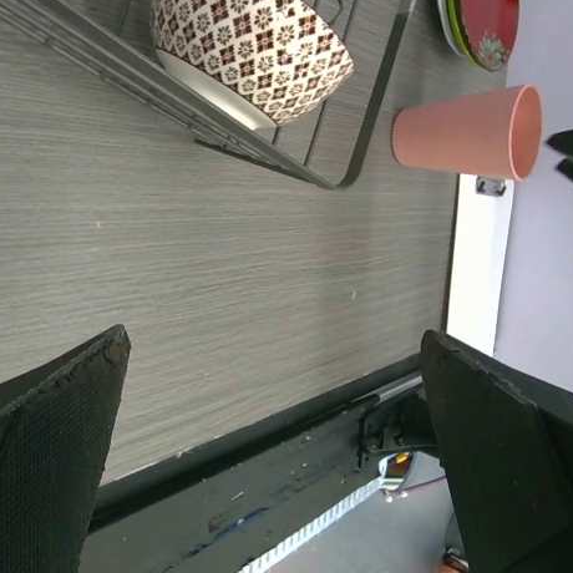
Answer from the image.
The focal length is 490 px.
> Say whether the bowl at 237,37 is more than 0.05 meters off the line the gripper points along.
Nope.
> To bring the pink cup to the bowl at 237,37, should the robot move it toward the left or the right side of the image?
Left.
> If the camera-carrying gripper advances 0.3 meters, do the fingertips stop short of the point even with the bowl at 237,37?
Nope.
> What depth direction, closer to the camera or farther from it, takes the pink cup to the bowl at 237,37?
Closer.
